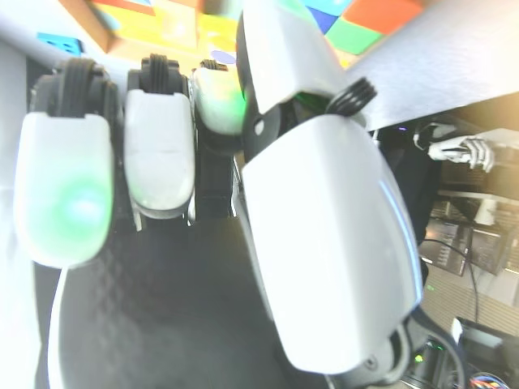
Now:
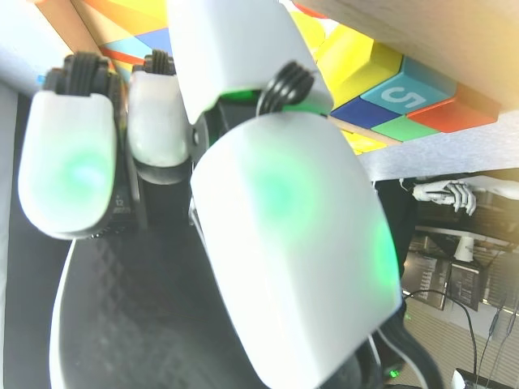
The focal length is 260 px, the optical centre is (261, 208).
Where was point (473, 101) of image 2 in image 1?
out of view
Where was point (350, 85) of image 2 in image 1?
out of view
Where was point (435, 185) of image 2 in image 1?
[451, 142]
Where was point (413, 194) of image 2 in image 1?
[429, 154]
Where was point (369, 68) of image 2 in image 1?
out of view
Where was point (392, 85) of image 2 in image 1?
out of view
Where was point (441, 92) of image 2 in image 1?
out of view
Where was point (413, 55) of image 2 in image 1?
out of view
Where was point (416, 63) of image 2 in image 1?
out of view
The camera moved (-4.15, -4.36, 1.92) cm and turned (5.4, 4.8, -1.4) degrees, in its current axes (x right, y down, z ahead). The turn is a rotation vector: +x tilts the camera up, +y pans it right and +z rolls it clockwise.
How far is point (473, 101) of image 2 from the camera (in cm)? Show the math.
Match in image 1: out of view, so can't triangulate
Estimated depth ≈ 11.2 cm
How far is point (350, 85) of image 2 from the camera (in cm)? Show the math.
Match in image 1: out of view, so can't triangulate
Estimated depth ≈ 11.8 cm
